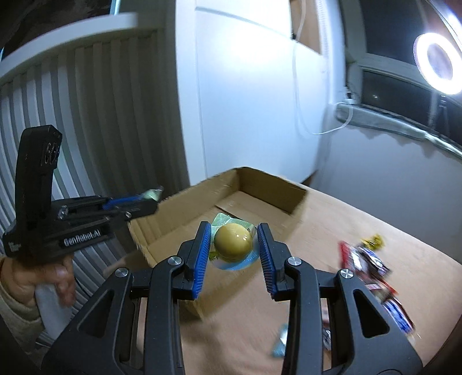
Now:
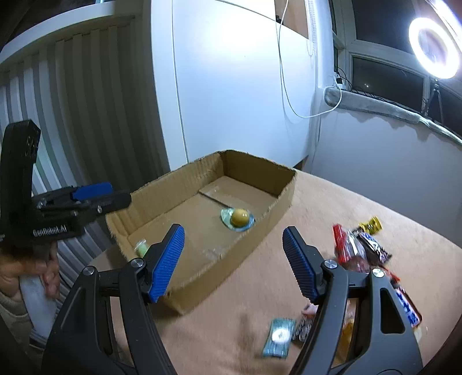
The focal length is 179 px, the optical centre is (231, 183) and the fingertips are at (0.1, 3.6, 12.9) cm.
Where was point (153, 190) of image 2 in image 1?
[173, 203]
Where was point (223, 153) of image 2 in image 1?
[239, 169]
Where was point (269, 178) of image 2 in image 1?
[282, 195]
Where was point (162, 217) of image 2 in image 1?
[180, 229]
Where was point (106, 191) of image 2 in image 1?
[134, 198]
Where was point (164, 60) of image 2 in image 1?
[187, 75]
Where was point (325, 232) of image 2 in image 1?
[331, 248]
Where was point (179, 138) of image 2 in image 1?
[199, 153]
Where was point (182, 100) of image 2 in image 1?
[204, 115]
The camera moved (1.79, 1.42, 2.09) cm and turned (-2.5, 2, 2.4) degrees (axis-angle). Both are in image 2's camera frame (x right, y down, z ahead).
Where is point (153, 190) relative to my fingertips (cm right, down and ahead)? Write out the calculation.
Same point in image 1: (173, 203)
Lens distortion: too large to triangulate
Depth ≈ 26.5 cm
Right of the camera ≈ -12.4 cm
Down from the camera ≈ 1.2 cm
From the fingertips = (right, down, depth) − fingertips = (-12.4, 1.2, 26.5) − (0.1, 3.6, 12.9) = (-12.5, -2.4, 13.6) cm
Is that point where the fingertips would close? no
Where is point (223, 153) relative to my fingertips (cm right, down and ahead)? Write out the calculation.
Same point in image 1: (239, 169)
Lens distortion: small
Corrected for the turn = (239, 169) rotated by (2.5, -2, -2.4) degrees = (232, 161)
Parallax in x = 232 − 223 = 9 px, too small to triangulate
Depth ≈ 35.6 cm
Right of the camera = (x − centre x) × depth ÷ focal length = (223 − 231) × 35.6 ÷ 179 = -1.6 cm
Down from the camera = (y − centre y) × depth ÷ focal length = (153 − 183) × 35.6 ÷ 179 = -6.0 cm
From the fingertips = (right, down, depth) − fingertips = (-1.6, -6.0, 35.6) − (0.1, 3.6, 12.9) = (-1.7, -9.6, 22.7) cm
Is that point where the fingertips would close? no
